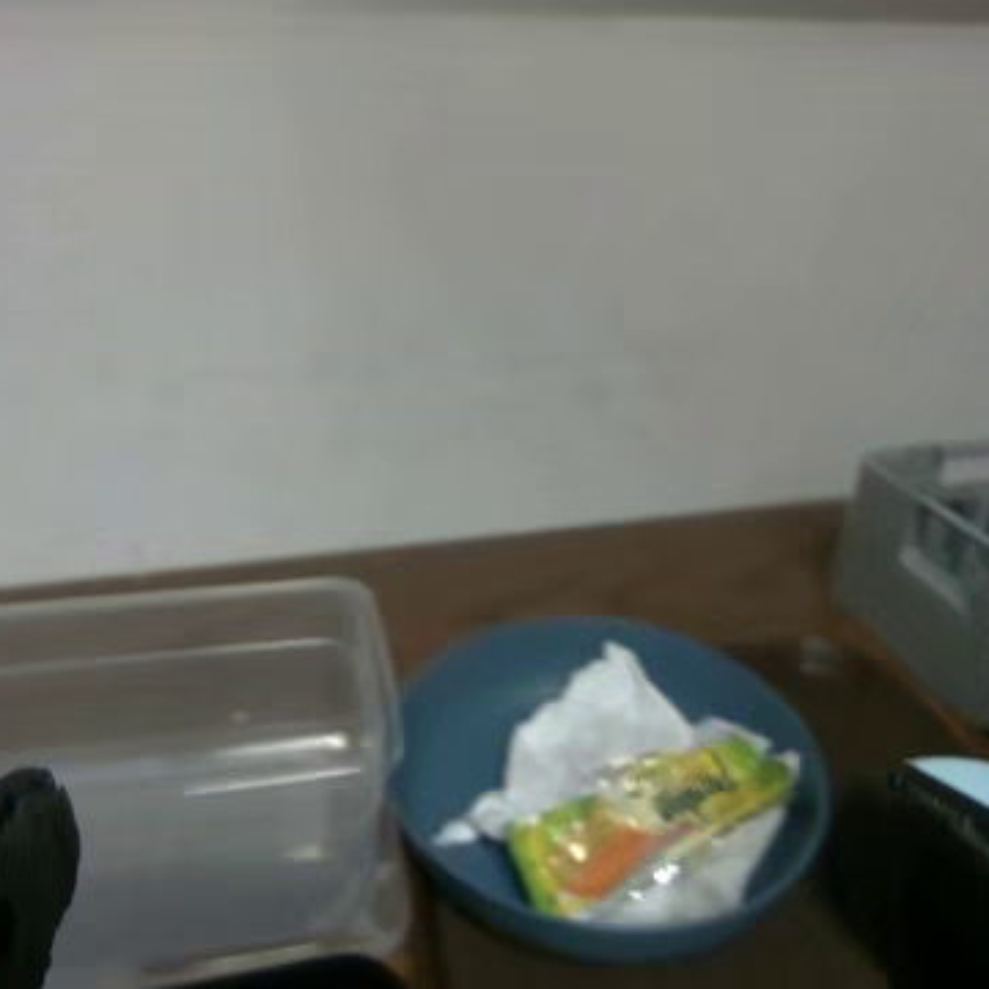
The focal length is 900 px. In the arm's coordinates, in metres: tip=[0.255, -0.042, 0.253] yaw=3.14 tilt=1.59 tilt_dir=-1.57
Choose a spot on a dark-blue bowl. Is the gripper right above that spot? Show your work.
Dark-blue bowl: at (506, 668)
Spot straight below the gripper: below the image
Gap right in the image ≈ 0.037 m
Gap up in the image ≈ 0.334 m
Image right, in the arm's axes = (cos(yaw), sin(yaw)) = (cos(3.14), sin(3.14)) = (-1.000, 0.002)
Image up, in the arm's axes = (-sin(yaw), cos(yaw)) = (-0.002, -1.000)
Move = gap right × image right + gap up × image up = 0.037 × (-1.000, 0.002) + 0.334 × (-0.002, -1.000) = (-0.038, -0.334) m
New position = tip + move = (0.255, -0.042) + (-0.038, -0.334) = (0.217, -0.376) m
Length of the move = √((-0.038)² + (-0.334)²) = 0.336 m
Lined up (within 0.02 m)? 0.336 ≥ 0.02, so no
